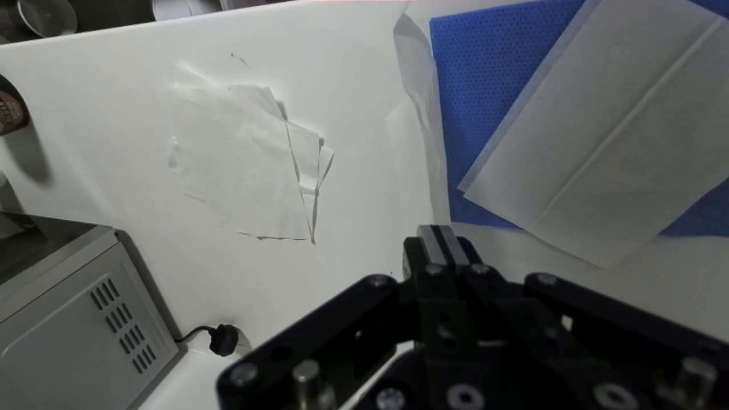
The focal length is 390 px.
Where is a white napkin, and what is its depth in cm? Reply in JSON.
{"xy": [606, 160], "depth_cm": 30.7}
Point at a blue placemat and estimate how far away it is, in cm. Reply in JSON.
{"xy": [492, 41], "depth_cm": 29.5}
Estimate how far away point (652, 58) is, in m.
0.264
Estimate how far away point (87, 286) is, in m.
0.570
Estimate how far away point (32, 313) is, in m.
0.507
